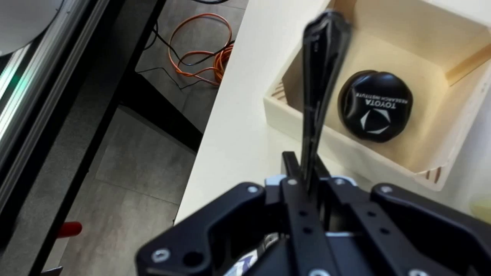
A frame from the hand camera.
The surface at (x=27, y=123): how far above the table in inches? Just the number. 0.7
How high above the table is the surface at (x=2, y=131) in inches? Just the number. 1.2
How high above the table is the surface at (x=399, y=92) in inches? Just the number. 2.1
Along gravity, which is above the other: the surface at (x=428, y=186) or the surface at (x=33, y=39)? surface at (x=428, y=186)
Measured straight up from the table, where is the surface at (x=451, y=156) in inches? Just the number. 2.4
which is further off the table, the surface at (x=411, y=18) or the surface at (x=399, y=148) surface at (x=411, y=18)
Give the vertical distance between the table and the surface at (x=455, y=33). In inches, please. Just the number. 1.7
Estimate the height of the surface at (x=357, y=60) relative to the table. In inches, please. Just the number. 0.0
